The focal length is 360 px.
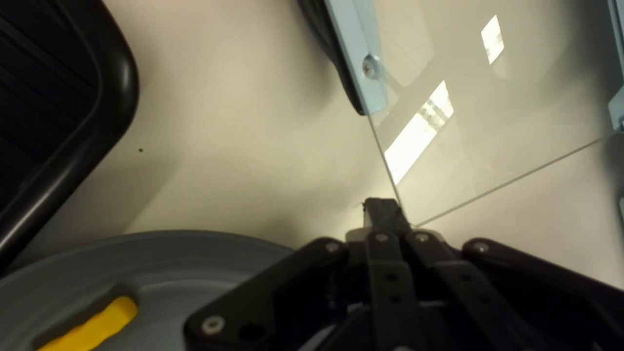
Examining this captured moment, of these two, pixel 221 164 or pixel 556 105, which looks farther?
pixel 556 105

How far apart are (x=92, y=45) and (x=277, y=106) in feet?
0.27

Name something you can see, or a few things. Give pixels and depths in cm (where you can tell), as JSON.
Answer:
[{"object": "clear door", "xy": [492, 122]}, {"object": "handle", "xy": [336, 58], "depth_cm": 15.2}]

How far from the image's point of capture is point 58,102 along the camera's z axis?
165mm

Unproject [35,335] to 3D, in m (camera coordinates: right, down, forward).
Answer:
(-0.133, 0.076, 0.171)

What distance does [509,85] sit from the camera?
0.699 feet

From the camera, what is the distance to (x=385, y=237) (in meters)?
0.13

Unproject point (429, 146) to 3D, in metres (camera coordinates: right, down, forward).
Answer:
(0.067, -0.017, 0.208)

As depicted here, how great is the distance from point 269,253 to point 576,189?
0.676 feet

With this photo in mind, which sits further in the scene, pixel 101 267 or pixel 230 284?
pixel 230 284

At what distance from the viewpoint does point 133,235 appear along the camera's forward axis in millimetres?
151

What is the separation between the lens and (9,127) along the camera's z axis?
162mm

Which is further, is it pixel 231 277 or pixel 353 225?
pixel 353 225

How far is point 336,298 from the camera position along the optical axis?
12.4 cm

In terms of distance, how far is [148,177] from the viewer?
0.585 ft

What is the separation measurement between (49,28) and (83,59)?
0.02m

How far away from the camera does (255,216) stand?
193 millimetres

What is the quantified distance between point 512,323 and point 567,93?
0.664 ft
